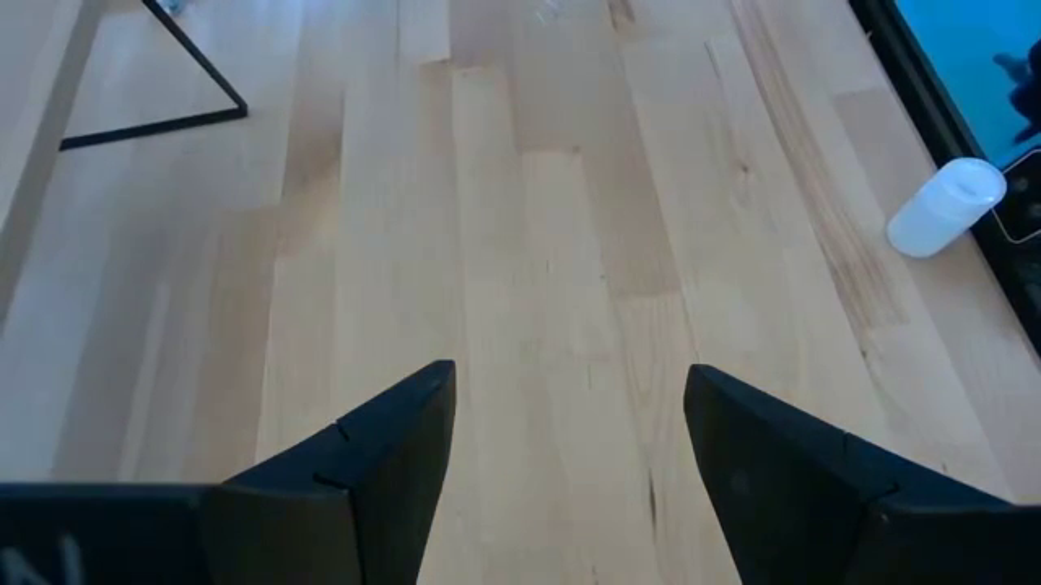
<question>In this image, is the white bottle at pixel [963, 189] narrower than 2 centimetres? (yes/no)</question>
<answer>No.</answer>
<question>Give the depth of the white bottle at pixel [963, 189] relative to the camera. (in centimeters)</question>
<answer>28.2 centimetres.</answer>
